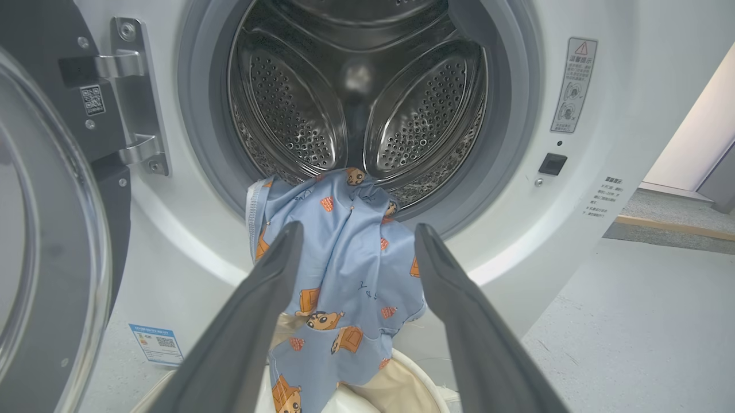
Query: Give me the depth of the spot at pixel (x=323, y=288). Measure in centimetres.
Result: 32.2
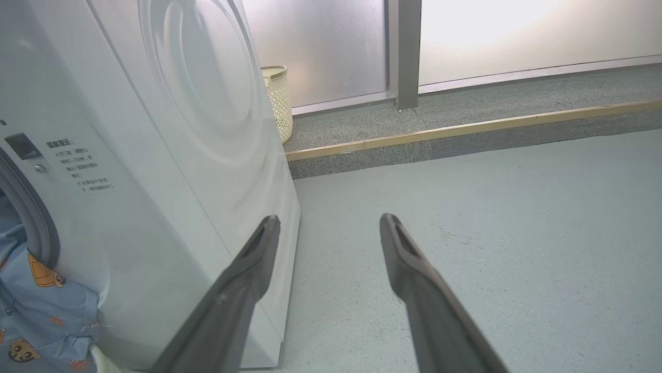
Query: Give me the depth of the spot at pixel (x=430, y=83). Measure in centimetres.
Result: 118.5
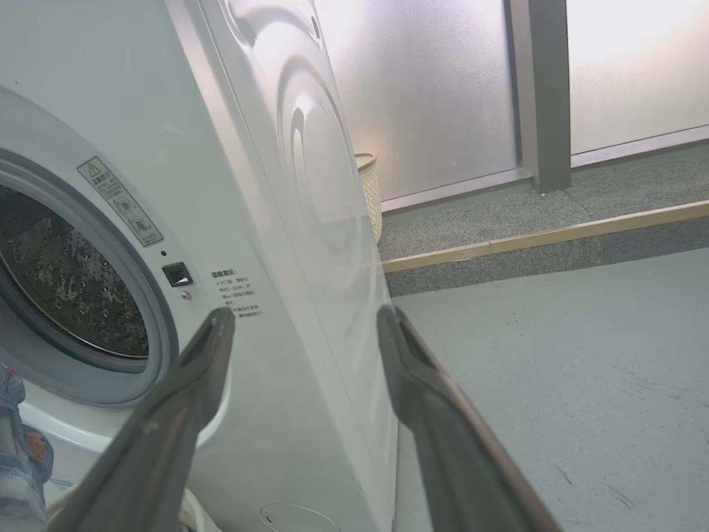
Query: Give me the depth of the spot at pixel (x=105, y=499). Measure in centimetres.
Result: 5.5
